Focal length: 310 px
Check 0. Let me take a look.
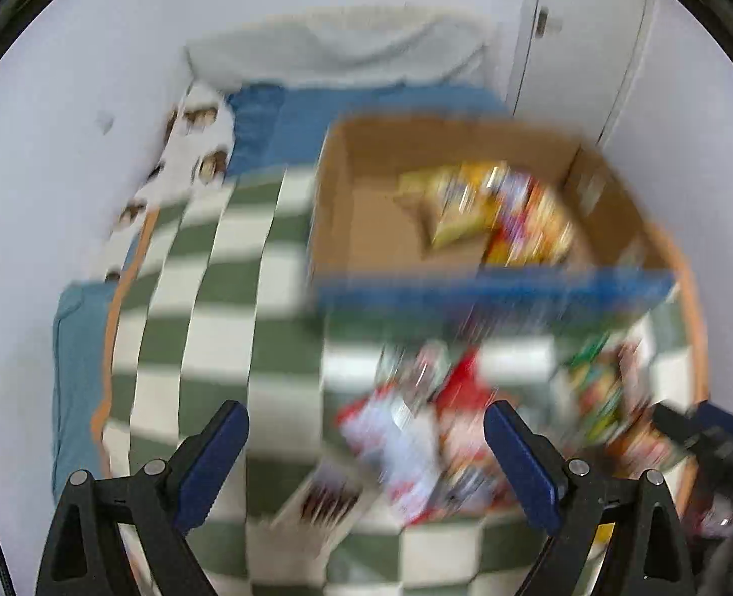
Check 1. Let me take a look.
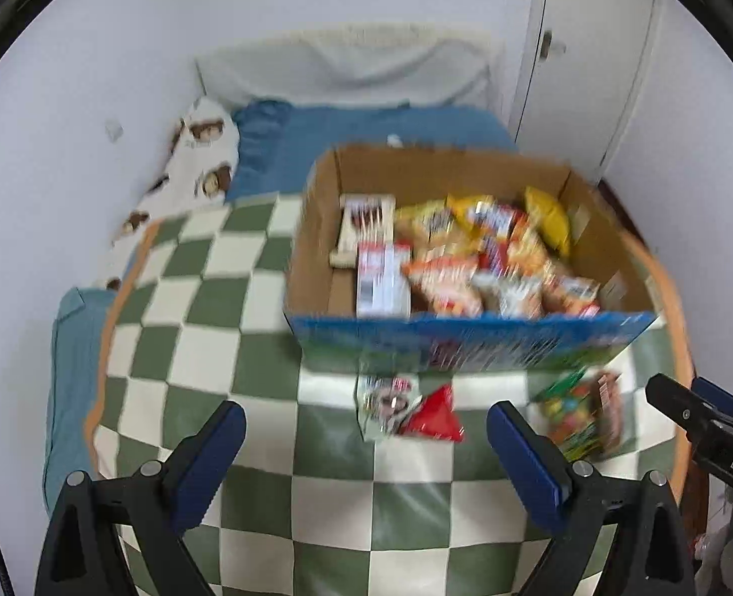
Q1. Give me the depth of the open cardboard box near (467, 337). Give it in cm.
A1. 21.6 cm

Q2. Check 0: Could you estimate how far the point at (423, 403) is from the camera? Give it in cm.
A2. 26.0 cm

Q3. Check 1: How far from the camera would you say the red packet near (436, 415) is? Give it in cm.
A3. 26.4 cm

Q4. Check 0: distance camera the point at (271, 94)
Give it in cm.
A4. 119.4 cm

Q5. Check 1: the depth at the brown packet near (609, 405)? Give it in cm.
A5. 22.6 cm

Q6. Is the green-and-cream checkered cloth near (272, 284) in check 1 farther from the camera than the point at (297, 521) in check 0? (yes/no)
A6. Yes

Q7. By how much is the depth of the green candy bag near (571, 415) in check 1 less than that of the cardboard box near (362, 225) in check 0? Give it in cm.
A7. 11.3 cm

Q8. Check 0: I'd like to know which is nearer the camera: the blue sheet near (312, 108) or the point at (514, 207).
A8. The point at (514, 207)

